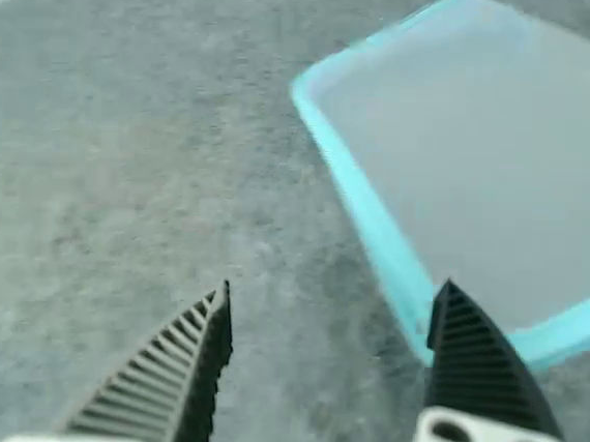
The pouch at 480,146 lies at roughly 23.5 cm from the camera.
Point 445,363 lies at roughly 9.4 cm from the camera.
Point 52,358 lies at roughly 23.7 cm from the camera.
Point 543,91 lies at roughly 24.1 cm from the camera.
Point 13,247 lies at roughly 26.7 cm from the camera.
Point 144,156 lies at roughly 27.3 cm from the camera.
